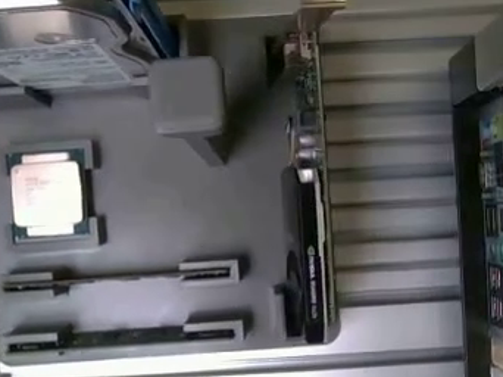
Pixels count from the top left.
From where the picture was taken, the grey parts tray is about 358 millimetres away.
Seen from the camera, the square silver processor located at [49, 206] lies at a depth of 345 millimetres.
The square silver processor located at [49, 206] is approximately 43 millimetres in width.
